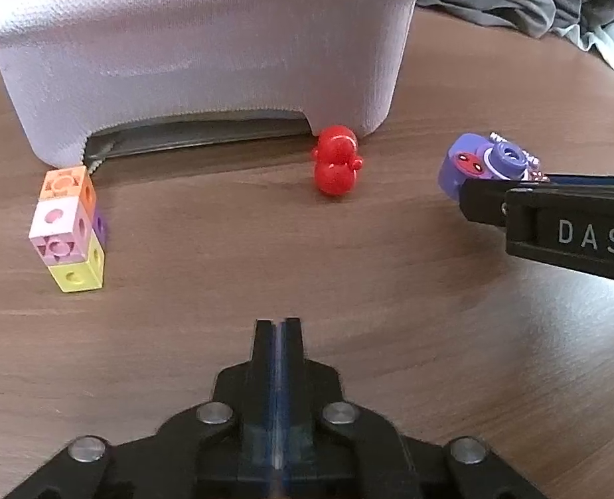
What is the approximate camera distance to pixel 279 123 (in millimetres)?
229

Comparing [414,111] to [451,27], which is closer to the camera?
[414,111]

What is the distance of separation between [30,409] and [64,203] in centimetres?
8.5

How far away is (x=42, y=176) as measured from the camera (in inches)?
8.14

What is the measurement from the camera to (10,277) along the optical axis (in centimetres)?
16.1

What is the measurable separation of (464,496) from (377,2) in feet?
0.62

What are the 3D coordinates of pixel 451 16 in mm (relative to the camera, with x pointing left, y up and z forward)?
(-201, 308, 461)

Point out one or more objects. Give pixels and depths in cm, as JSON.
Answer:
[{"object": "red toy", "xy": [334, 171], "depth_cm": 19.9}, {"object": "pink fabric basket", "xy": [204, 64], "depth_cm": 17.3}]

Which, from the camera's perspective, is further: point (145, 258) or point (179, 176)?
point (179, 176)

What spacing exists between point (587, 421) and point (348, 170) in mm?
169

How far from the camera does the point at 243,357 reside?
15.3 cm

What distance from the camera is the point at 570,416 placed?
0.14 metres

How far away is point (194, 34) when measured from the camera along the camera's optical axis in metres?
0.16

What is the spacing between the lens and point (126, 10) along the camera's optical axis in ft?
0.45

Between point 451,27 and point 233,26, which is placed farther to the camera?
point 451,27

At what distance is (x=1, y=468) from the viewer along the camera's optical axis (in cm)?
10.8

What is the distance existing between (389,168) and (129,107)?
0.15m

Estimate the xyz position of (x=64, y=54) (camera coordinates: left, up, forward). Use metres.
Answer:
(0.108, 0.087, 0.145)
